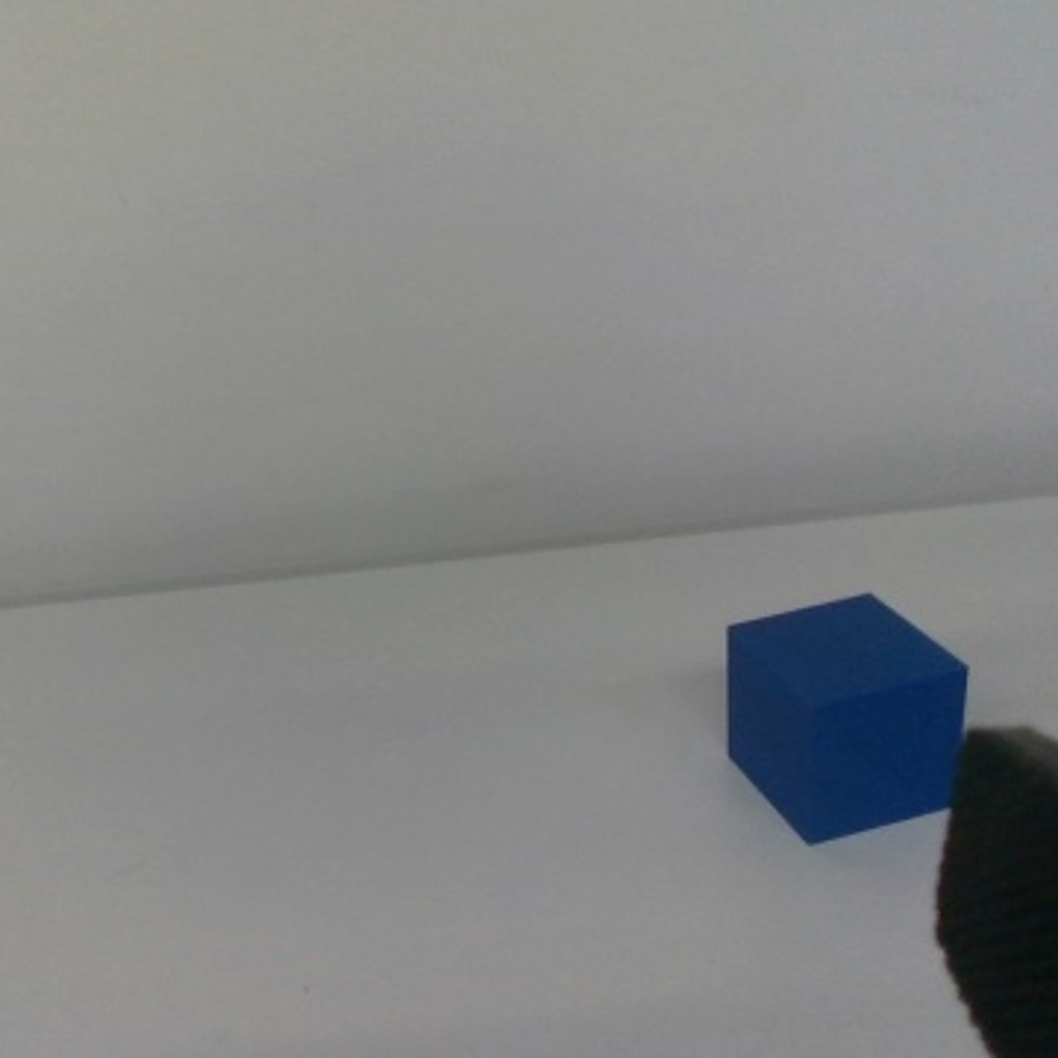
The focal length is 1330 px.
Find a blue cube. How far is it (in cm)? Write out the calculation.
Position in the image: (847, 689)
Edge pixels: (731, 743), (965, 689)
Size in the image = √((965 - 731)² + (743 - 689)²) = 240 px
Actual size ≈ 7.5 cm
Distance from the camera = focal length · actual size / size in the image = 1330 · 7.5 / 240 = 41.6 cm
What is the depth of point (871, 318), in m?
0.614
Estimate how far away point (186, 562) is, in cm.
64.7
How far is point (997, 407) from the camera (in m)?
0.636
